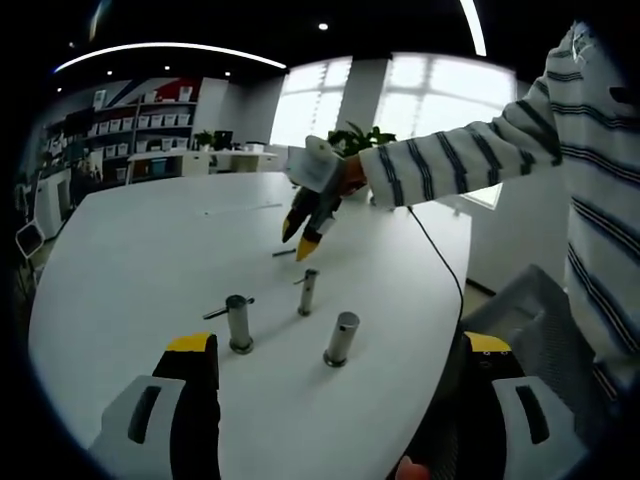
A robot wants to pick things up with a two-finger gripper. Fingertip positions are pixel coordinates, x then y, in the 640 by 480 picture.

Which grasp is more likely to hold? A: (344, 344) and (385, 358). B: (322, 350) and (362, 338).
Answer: B

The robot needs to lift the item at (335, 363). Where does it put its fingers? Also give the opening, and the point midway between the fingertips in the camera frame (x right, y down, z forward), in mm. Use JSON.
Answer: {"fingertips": [[320, 333], [361, 347]], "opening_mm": 42, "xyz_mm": [6, 93, 189]}

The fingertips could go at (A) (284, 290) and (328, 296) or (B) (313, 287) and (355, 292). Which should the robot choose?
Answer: A

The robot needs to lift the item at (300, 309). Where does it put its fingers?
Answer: [[297, 279], [318, 308]]

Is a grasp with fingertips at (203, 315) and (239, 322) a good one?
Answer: No

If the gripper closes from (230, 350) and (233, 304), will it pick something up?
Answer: Yes

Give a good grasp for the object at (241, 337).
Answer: [[191, 342], [264, 305]]

